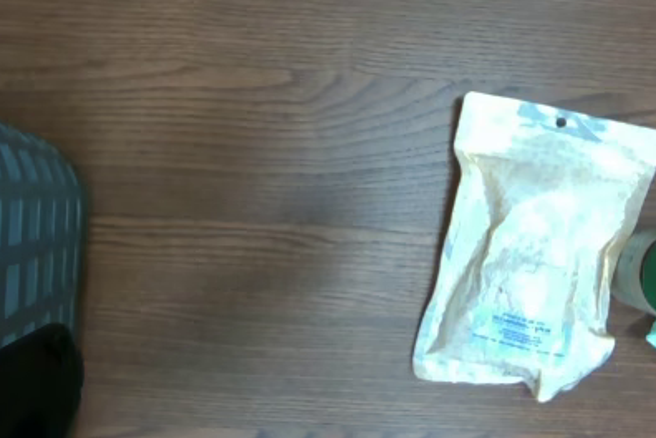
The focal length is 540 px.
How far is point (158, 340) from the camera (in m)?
0.418
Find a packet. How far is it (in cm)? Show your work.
Pixel: (557, 165)
Edges: (511, 382), (565, 112)
Size in pixels = √((565 − 511)² + (382 − 112)²) = 275 px
Real size ≈ 21.6 cm
Depth = focal length × real size / size in pixels = 540 × 21.6 / 275 = 42.4 cm
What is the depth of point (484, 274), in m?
0.414
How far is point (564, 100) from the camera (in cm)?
44.6
